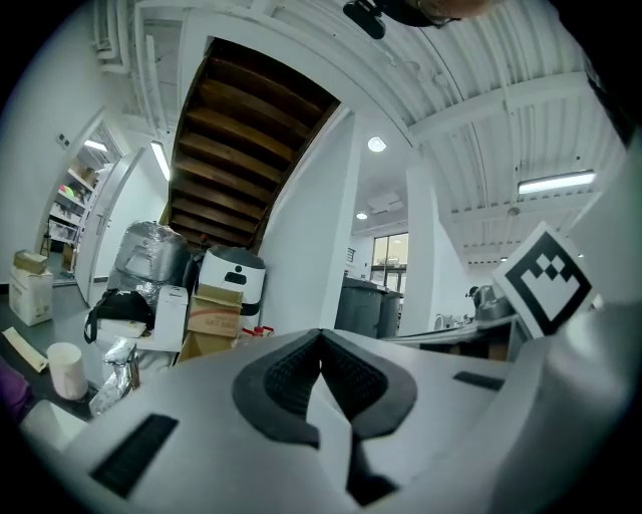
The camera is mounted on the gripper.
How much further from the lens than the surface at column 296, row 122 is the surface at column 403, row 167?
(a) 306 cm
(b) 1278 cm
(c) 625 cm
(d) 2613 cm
(a)

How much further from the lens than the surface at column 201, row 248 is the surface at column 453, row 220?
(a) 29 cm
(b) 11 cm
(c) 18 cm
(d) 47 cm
(d)

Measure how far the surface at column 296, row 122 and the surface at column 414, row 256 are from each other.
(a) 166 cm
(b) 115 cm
(a)

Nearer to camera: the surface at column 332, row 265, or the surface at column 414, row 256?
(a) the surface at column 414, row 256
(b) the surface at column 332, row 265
(b)

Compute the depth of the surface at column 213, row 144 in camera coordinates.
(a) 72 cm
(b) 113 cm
(b)

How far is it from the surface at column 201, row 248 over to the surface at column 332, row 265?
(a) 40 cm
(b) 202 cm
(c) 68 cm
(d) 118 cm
(b)

